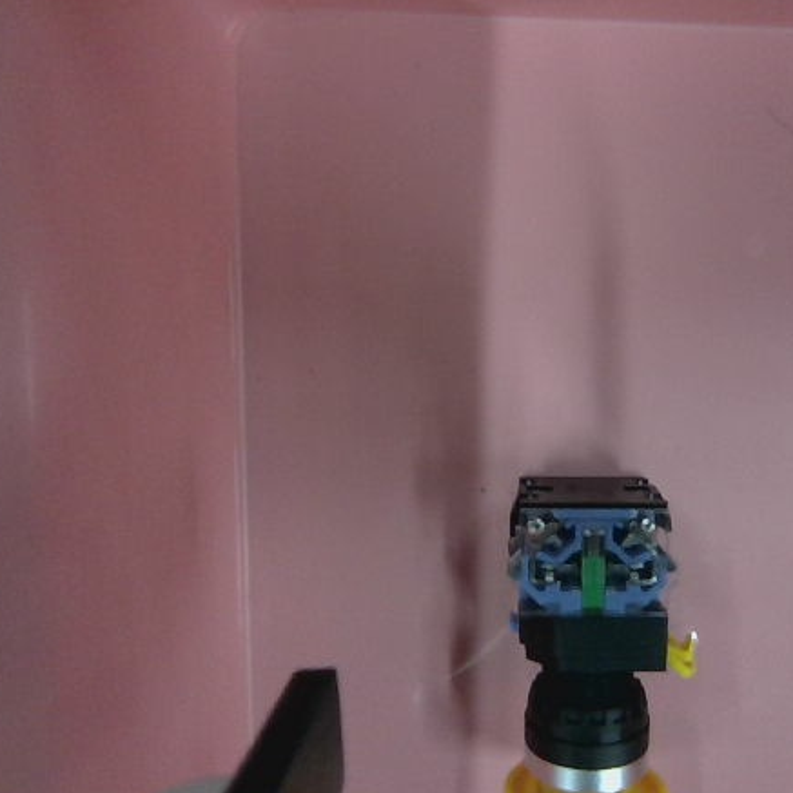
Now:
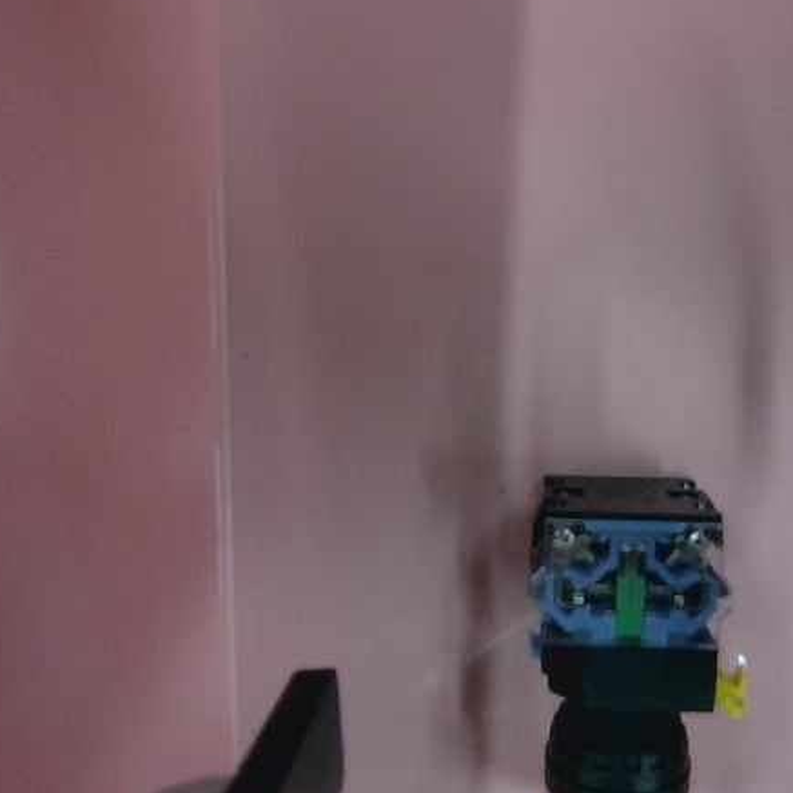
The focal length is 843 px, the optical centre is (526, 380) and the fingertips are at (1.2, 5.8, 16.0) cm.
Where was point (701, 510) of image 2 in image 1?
[651, 500]
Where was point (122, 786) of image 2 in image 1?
[144, 768]
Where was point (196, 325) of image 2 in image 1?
[218, 352]
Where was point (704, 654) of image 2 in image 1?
[656, 620]
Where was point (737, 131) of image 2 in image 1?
[674, 185]
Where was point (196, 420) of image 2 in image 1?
[218, 434]
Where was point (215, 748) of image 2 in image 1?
[232, 724]
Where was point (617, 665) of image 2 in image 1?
[583, 632]
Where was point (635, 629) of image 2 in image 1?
[598, 602]
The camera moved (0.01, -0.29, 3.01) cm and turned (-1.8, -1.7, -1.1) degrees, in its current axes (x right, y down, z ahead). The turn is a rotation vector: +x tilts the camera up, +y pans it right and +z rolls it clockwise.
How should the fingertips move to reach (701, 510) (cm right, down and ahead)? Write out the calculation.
Same point in image 1: (651, 500)
Lens distortion: small
With the camera's turn undone = (651, 500) rotated by (1.8, 1.7, 1.1) degrees = (674, 476)
Disparity in y = 476 - 510 = -34 px
Pixels from centre = 476 - 380 = 96 px
Depth = (focal length · move down - pixels from centre · move ahead) / disparity = (843 · (-0.29) - 96 · 3.01) / (-34) = (-244.47 - 288.96) / (-34) = -533.43 / (-34) = 15.7 cm
Right of the camera = (x - centre x) · depth / focal length = (701 - 526) · 15.7 / 843 = 3.3 cm
Down from the camera = (y - centre y) · depth / focal length = (510 - 380) · 15.7 / 843 = 2.4 cm
From the fingertips = (right, down, depth) - fingertips = (3.3, 2.4, 15.7) - (1.2, 5.8, 16.0) = (2.1, -3.4, -0.3) cm
Between the fingers? no
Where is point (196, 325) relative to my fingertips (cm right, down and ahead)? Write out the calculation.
Same point in image 1: (218, 352)
Lens distortion: small
With the camera's turn undone = (218, 352) rotated by (1.8, 1.7, 1.1) degrees = (246, 320)
Disparity in x = 246 - 196 = 50 px
Pixels from centre = 246 - 526 = -280 px
Depth = (focal length · move right - pixels from centre · move ahead) / disparity = (843 · 0.01 - (-280) · 3.01) / 50 = (8.43 - (-842.8)) / 50 = 851.23 / 50 = 17.0 cm
Right of the camera = (x - centre x) · depth / focal length = (196 - 526) · 17.0 / 843 = -6.7 cm
Down from the camera = (y - centre y) · depth / focal length = (325 - 380) · 17.0 / 843 = -1.1 cm
From the fingertips = (right, down, depth) - fingertips = (-6.7, -1.1, 17.0) - (1.2, 5.8, 16.0) = (-7.9, -6.9, 1.0) cm
Between the fingers? no
